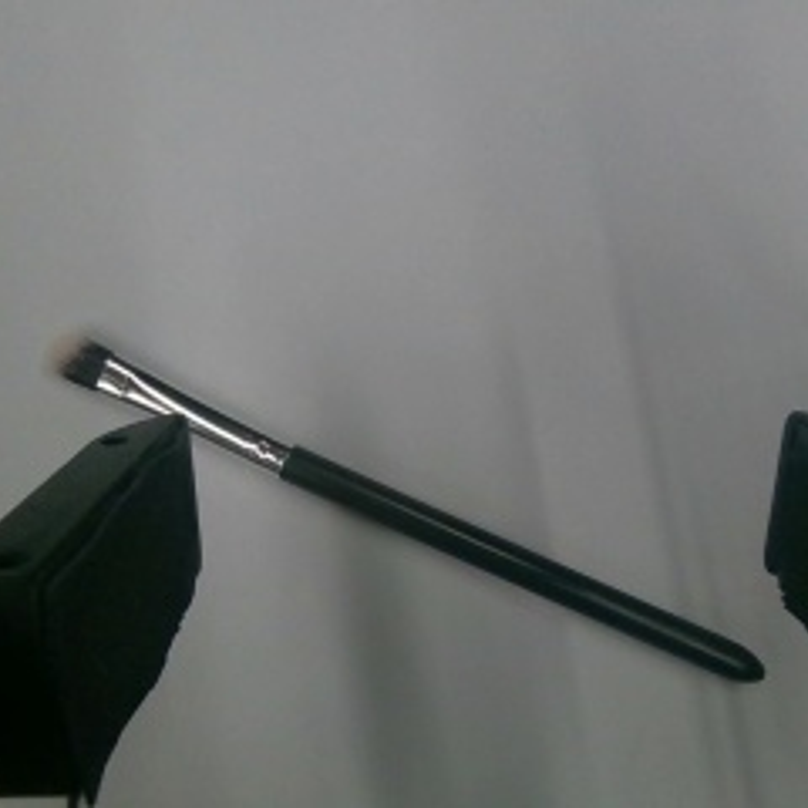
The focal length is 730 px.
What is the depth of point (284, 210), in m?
0.154
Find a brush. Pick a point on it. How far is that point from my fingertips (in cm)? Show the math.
Where the fingertips would meet: pixel (474, 446), depth ≈ 11.2 cm
Brush: pixel (412, 513), depth ≈ 14.6 cm
Ahead = object depth - fingertip depth = 14.6 - 11.2 = 3.4 cm
Right of the fingertips ≈ -1.0 cm
Down from the fingertips ≈ 1.5 cm
Total distance = √(ahead² + right² + down²) = √(3.4² + (-1.0)² + 1.5²) = 3.8 cm
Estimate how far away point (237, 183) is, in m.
0.154
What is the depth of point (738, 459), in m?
0.152
